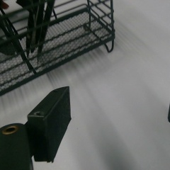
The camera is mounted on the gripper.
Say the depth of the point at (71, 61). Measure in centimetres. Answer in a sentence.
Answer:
The point at (71, 61) sits 21.8 centimetres from the camera.
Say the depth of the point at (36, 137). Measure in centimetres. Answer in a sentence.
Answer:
Seen from the camera, the point at (36, 137) lies at a depth of 7.2 centimetres.
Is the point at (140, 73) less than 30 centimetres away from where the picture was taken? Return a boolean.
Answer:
true
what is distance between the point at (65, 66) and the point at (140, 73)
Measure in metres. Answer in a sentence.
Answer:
The real-world distance between the point at (65, 66) and the point at (140, 73) is approximately 0.100 metres.
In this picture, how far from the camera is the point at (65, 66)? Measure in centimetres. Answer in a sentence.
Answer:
From the lens, the point at (65, 66) is about 21.5 centimetres away.
